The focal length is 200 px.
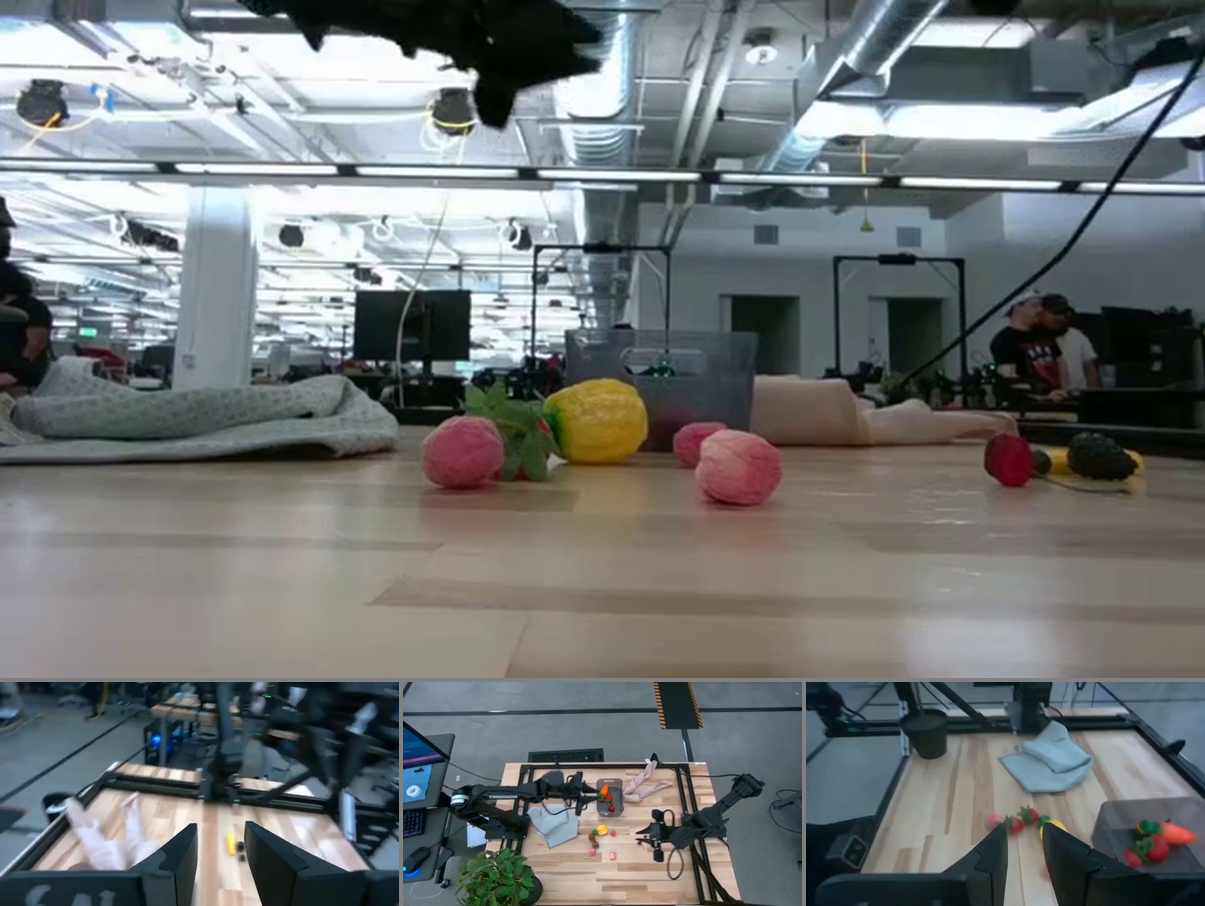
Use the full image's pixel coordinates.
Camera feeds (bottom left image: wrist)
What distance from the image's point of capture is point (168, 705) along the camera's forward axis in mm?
1815

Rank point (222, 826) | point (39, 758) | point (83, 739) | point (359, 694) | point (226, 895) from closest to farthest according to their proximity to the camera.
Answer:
point (359, 694)
point (226, 895)
point (222, 826)
point (39, 758)
point (83, 739)

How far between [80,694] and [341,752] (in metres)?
5.274

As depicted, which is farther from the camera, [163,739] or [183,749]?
[183,749]

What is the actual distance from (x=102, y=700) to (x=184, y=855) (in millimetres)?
4897

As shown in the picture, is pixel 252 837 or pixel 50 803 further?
pixel 50 803

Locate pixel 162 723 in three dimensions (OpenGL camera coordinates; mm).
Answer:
(-354, 665, -1823)

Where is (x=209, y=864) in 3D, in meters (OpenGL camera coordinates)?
(0.016, -0.149, -0.435)

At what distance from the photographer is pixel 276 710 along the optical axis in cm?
27.8

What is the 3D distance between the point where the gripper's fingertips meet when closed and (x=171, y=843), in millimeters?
38

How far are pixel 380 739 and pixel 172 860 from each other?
1.130 ft

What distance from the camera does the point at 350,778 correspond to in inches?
10.28

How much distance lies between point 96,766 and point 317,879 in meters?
2.713

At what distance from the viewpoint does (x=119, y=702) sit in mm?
4283

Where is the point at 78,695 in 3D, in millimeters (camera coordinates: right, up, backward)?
(-2636, 2159, -4269)

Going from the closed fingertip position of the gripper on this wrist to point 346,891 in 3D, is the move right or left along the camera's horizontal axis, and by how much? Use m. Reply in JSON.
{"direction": "right", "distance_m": 0.019}

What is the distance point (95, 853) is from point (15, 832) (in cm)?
158.9

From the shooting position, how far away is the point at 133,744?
308.6cm

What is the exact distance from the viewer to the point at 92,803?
0.555 m

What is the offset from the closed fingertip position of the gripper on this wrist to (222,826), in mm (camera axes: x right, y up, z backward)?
(46, -62, -436)

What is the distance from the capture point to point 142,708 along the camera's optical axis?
430.8 centimetres

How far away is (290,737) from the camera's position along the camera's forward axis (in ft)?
0.944

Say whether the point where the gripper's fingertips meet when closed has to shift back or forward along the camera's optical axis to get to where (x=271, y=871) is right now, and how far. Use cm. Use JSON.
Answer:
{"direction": "back", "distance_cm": 3.6}

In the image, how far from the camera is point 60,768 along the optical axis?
2265 mm

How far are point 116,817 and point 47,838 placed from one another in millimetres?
149

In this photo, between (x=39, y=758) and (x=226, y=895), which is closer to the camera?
(x=226, y=895)

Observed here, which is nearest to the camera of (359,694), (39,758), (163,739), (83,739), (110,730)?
(359,694)
